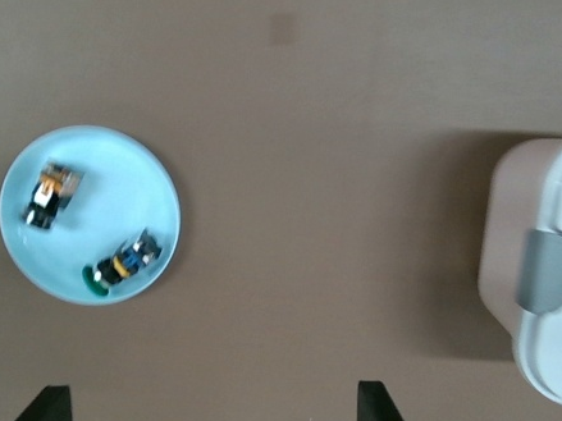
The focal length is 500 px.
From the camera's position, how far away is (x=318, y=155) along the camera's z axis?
1.691 ft

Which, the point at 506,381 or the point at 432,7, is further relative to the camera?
the point at 506,381

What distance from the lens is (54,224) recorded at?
0.510 metres

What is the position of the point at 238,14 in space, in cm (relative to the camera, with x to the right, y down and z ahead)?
(-4.2, -19.2, 48.1)

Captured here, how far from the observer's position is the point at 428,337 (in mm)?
565

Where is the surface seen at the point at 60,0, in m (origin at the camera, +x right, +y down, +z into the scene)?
(-0.215, -0.205, 0.467)

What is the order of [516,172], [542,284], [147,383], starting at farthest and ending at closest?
[147,383] > [516,172] > [542,284]

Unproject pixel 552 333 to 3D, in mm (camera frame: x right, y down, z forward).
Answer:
(212, 96, 401)

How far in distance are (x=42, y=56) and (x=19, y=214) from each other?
165mm

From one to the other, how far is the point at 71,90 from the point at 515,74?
0.448 metres

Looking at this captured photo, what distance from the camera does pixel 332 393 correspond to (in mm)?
572

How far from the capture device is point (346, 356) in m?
0.564

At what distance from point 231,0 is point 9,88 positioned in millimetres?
240

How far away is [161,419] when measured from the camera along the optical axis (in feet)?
1.860

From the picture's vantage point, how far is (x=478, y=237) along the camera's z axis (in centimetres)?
54.5

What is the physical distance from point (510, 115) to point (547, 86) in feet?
0.150

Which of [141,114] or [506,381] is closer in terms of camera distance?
[141,114]

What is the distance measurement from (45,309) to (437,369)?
44.4cm

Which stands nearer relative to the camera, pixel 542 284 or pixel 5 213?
pixel 542 284

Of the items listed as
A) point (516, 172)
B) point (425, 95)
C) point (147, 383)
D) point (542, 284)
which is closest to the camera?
point (542, 284)

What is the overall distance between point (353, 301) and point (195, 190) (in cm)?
21.1

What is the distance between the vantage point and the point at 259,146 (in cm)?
51.0

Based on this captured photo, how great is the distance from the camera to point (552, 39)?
1.662ft
